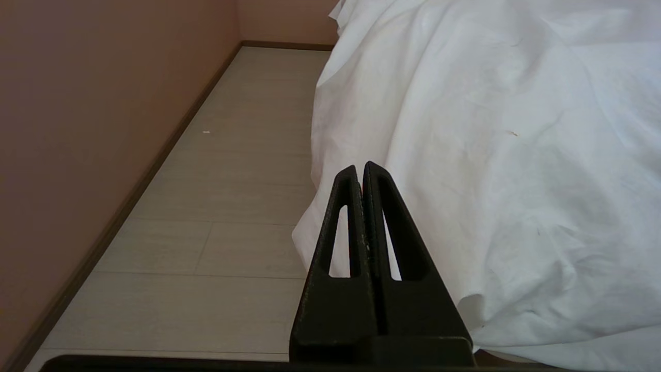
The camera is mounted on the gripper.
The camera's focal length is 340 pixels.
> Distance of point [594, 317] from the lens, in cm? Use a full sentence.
The z-distance from the camera to point [594, 317] is 24.5 centimetres.
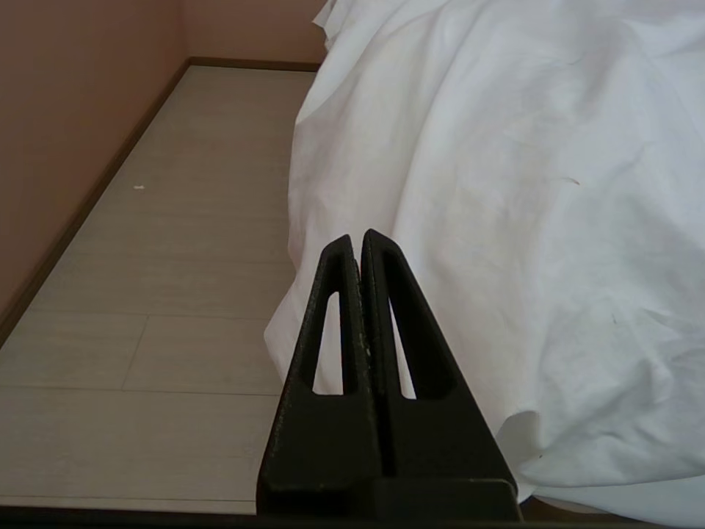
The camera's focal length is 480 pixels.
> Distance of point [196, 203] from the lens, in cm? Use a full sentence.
The z-distance from the camera to point [196, 203] is 145.7 centimetres.
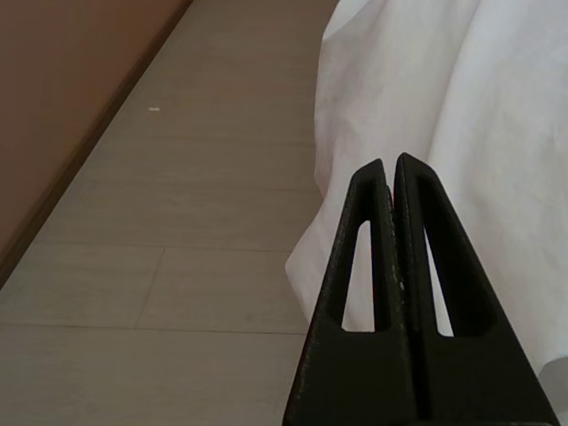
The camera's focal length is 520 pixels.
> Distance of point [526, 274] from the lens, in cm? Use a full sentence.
The z-distance from the camera to point [526, 274] is 21.5 centimetres.
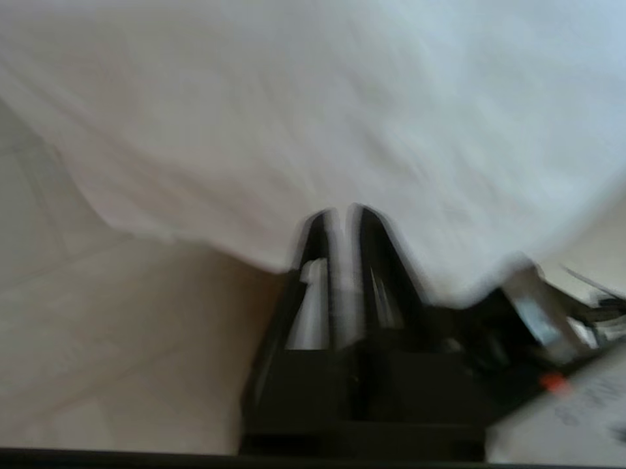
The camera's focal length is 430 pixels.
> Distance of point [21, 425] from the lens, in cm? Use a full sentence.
The z-distance from the camera to point [21, 425] is 64.6 centimetres.
